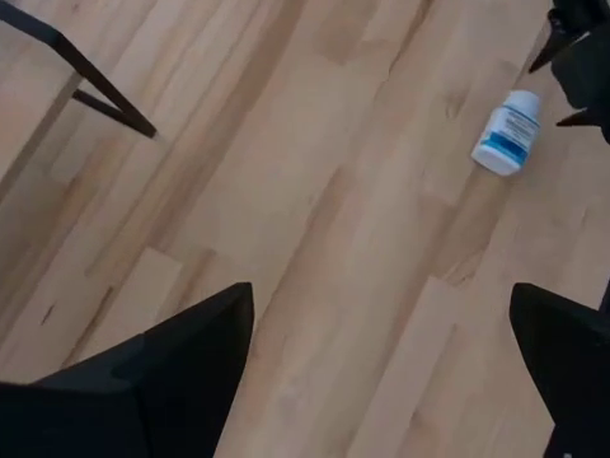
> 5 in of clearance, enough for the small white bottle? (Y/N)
Y.
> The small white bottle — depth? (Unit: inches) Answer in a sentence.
I'd estimate 16.6 in.
